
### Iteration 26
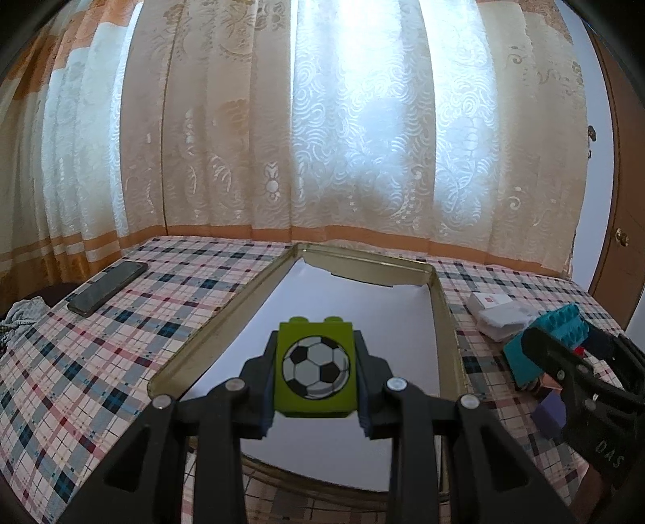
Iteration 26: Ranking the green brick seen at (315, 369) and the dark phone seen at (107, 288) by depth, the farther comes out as the dark phone.
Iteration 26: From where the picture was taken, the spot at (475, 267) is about 17.3 inches away.

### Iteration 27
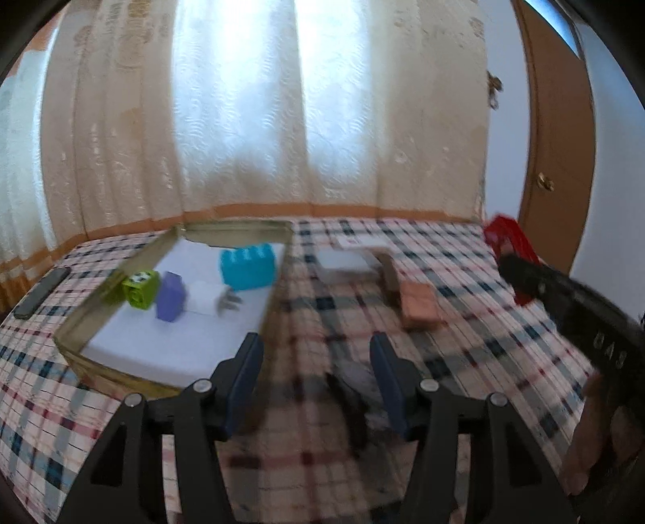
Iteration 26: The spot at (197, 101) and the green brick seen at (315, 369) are 20.9 inches apart.
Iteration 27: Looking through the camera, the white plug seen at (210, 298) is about 8.9 inches away.

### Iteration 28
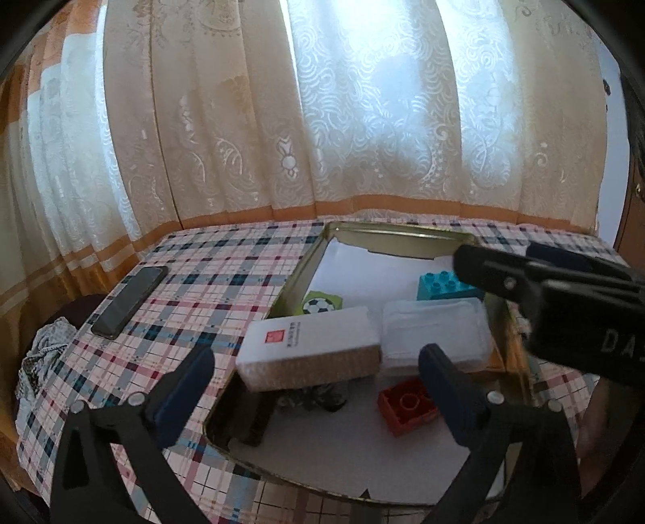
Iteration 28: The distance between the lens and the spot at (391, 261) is 12.1 inches.

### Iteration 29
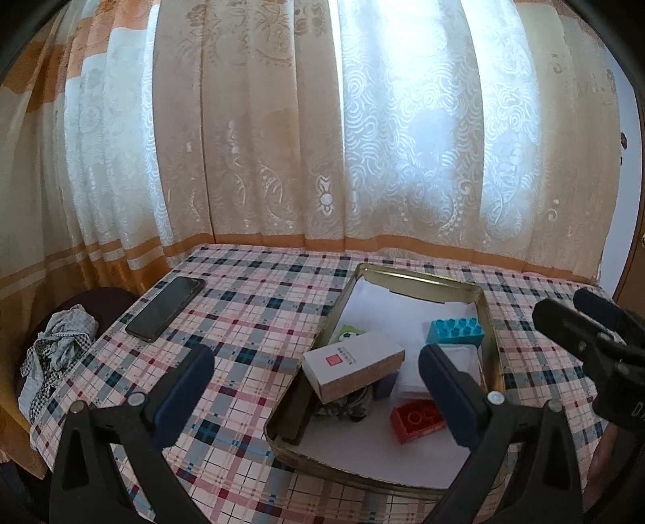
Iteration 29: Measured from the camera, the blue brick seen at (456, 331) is 9.6 inches away.
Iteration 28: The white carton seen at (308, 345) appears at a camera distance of 5.0 inches.
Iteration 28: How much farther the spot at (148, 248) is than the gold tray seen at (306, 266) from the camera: 9.6 inches.
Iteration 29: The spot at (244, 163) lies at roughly 17.7 inches from the camera.
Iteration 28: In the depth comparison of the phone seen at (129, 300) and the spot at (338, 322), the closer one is the spot at (338, 322).
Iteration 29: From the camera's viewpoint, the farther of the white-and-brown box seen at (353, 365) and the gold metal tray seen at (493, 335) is the gold metal tray.
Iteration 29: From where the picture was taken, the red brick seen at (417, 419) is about 7.0 inches away.
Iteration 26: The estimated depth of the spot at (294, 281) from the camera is 12.8 inches.
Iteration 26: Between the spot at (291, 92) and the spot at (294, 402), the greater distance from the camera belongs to the spot at (291, 92).
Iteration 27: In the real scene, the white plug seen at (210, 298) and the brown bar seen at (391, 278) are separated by 7.9 inches, point to point.
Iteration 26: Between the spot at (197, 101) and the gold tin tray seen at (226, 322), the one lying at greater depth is the spot at (197, 101).
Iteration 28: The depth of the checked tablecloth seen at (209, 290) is 12.1 inches.
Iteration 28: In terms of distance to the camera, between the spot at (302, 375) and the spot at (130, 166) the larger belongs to the spot at (130, 166).
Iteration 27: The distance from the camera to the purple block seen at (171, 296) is 8.2 inches.
